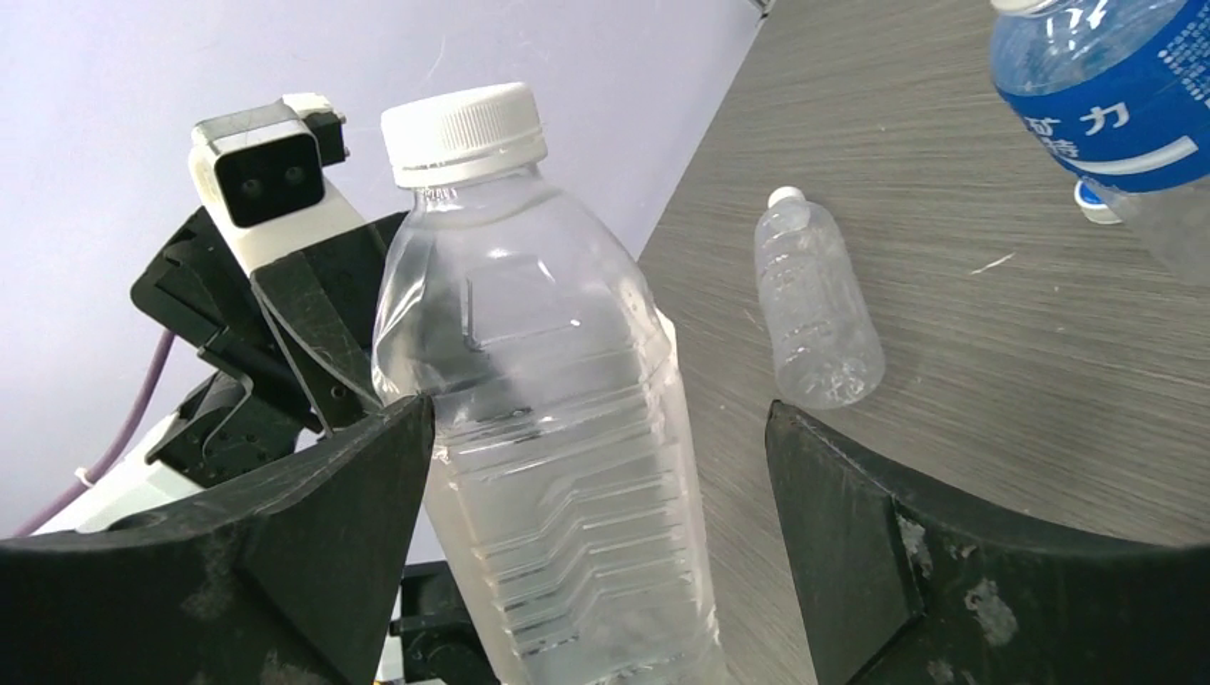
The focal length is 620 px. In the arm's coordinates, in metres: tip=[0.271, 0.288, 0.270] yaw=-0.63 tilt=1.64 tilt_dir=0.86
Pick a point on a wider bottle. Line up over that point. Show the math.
Wider bottle: at (1097, 60)
Spot straight below the gripper: (1073, 649)
Error right in the image ≈ 0.131 m
Error up in the image ≈ 0.094 m
Image right, in the arm's axes = (cos(yaw), sin(yaw)) = (cos(-0.63), sin(-0.63)) = (0.808, -0.589)
Image up, in the arm's axes = (-sin(yaw), cos(yaw)) = (0.589, 0.808)
Move = error right × image right + error up × image up = 0.131 × (0.808, -0.589) + 0.094 × (0.589, 0.808) = (0.161, -0.001) m
New position = tip + move = (0.271, 0.288) + (0.161, -0.001) = (0.432, 0.287) m
Distance to move = √(0.161² + (-0.001)²) = 0.161 m
Lined up before moving (within 0.02 m)? 0.161 ≥ 0.02, so no
